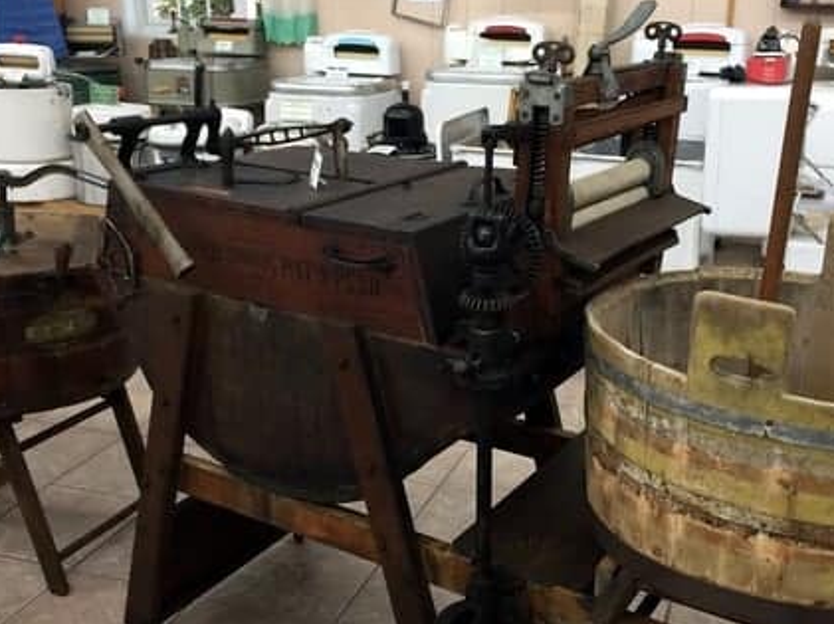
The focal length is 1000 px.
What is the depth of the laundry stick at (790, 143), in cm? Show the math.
Opposite edges: (813, 21), (767, 300)
Real span ≈ 39.0 cm
Apparent span = √((813 − 767)² + (300 − 21)²) = 283 px
Distance = focal length × real span ÷ apparent span = 1000 × 39.0 ÷ 283 = 137.8 cm
